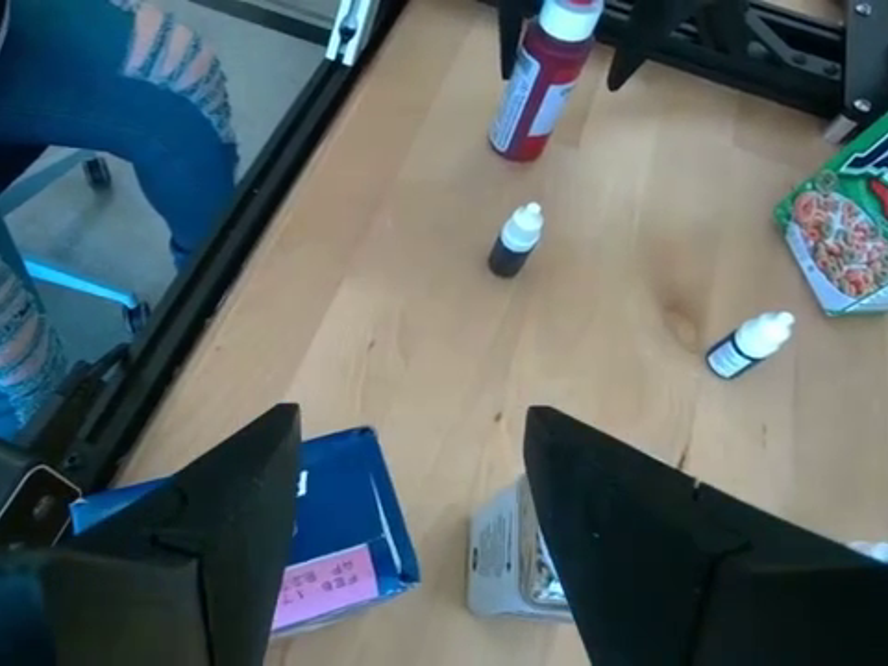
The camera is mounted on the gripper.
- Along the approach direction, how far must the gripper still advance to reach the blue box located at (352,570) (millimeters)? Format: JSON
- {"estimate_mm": 10}
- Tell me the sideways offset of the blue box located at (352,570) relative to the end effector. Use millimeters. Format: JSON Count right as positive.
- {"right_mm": -13}
